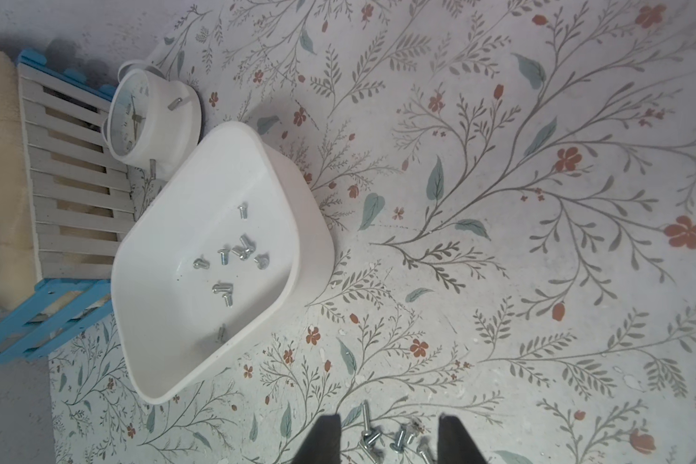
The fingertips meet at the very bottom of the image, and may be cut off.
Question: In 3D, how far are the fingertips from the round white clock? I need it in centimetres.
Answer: Around 39.8 cm.

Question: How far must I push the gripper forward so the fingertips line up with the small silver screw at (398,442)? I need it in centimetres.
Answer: Around 9.7 cm.

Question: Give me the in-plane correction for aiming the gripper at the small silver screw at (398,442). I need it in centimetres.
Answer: 0.8 cm to the right, 14.5 cm down.

